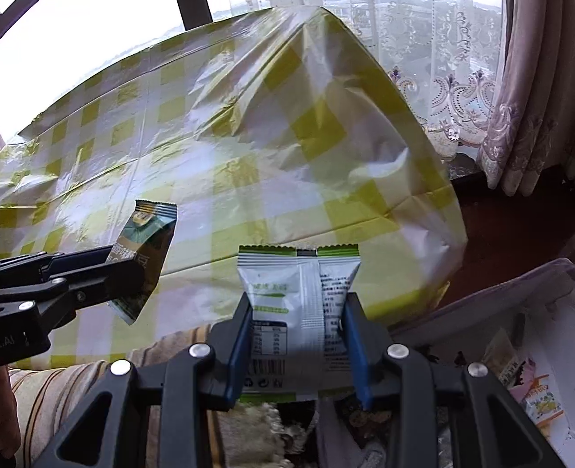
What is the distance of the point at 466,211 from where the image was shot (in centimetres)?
96.3

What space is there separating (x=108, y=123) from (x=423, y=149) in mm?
574

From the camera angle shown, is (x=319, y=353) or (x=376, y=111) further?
(x=376, y=111)

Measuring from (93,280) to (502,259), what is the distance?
1151 millimetres

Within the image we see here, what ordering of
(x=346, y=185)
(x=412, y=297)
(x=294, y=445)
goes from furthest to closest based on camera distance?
(x=346, y=185) → (x=412, y=297) → (x=294, y=445)

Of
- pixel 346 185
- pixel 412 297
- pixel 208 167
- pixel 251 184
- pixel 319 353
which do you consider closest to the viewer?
pixel 319 353

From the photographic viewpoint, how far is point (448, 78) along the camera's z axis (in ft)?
2.316

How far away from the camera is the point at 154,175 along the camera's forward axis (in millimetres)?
358

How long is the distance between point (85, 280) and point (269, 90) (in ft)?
0.973

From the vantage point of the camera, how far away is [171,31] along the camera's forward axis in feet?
1.878

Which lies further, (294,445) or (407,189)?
(407,189)

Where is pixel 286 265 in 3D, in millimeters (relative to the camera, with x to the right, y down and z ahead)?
(-1, 14, 122)

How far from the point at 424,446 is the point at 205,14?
863mm

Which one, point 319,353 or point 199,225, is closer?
point 319,353

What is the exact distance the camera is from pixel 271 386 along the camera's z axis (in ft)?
0.330

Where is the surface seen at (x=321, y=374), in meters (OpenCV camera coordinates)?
(0.014, 0.057, 0.101)

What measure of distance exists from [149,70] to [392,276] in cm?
61.0

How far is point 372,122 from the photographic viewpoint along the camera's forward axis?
23.3cm

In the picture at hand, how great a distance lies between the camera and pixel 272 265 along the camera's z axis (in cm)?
12.2

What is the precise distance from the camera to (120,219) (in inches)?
12.34

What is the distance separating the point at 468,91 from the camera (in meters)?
0.743

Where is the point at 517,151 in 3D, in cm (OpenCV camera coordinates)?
(83.0, -29.7, 69.7)

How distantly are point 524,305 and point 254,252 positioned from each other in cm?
37.0
